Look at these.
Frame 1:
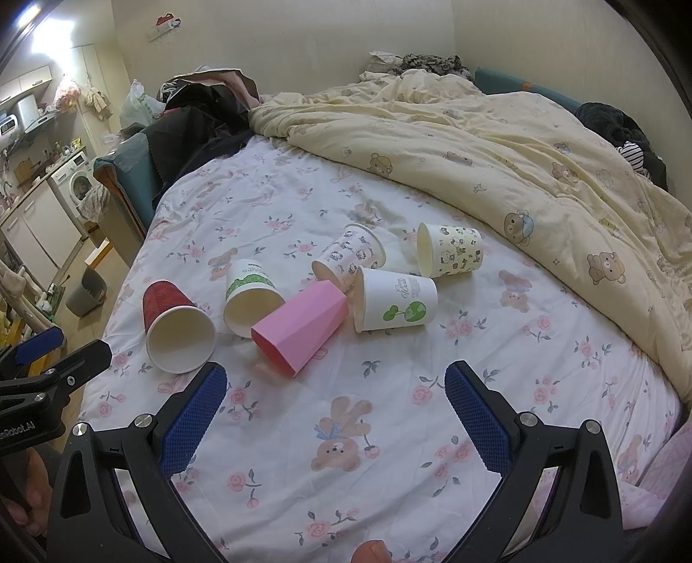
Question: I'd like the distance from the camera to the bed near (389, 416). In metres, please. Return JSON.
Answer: {"answer_m": 0.228}

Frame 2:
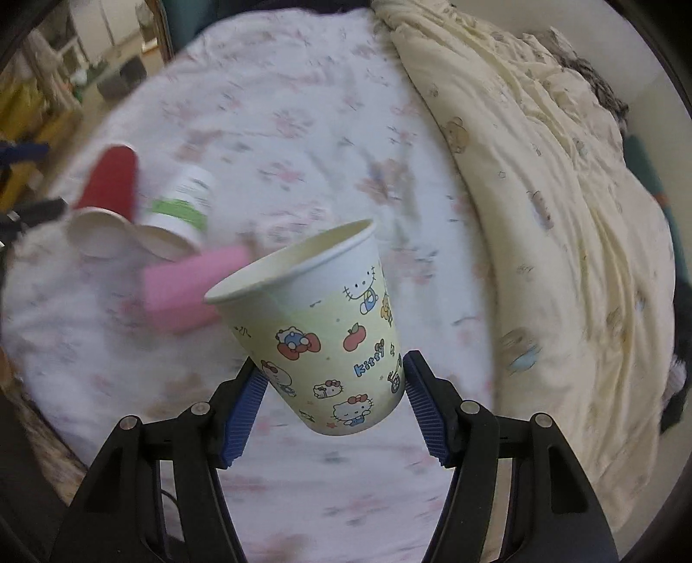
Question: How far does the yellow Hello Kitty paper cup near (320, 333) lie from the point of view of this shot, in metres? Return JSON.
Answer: {"answer_m": 0.076}

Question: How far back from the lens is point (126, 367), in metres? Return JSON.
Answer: {"answer_m": 0.210}

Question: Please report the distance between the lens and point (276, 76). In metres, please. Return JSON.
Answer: {"answer_m": 0.312}

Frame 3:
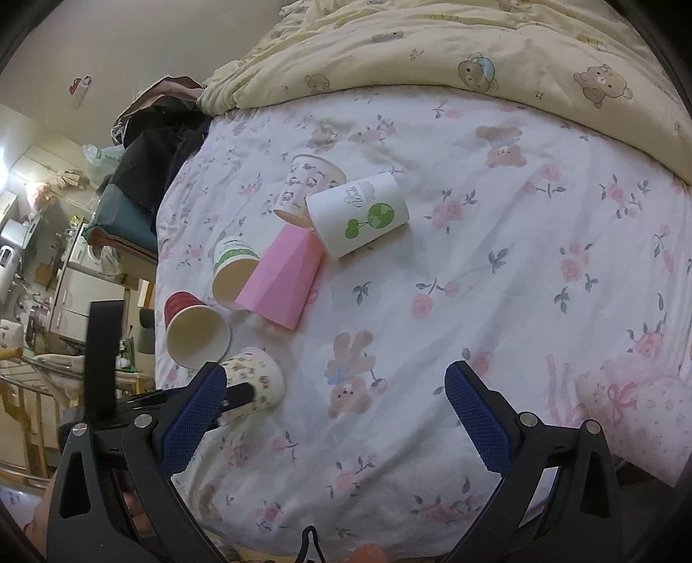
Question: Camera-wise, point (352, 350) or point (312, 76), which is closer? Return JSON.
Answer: {"answer": "point (352, 350)"}

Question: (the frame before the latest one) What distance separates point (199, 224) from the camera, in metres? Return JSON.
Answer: {"answer_m": 0.218}

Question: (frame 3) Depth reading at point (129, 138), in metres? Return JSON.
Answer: {"answer_m": 0.779}

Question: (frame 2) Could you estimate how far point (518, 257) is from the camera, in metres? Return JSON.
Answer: {"answer_m": 0.238}

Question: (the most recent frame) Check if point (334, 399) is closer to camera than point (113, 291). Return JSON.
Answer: {"answer": true}

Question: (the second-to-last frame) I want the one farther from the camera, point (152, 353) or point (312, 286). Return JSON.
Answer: {"answer": "point (152, 353)"}

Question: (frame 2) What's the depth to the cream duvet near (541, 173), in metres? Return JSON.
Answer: {"answer_m": 0.263}

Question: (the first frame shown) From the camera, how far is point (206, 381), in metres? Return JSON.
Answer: {"answer_m": 0.091}

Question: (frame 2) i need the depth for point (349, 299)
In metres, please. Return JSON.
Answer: {"answer_m": 0.077}

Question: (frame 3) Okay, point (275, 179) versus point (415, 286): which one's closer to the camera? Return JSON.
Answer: {"answer": "point (415, 286)"}

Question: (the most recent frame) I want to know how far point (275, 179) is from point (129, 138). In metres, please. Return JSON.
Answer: {"answer_m": 1.035}

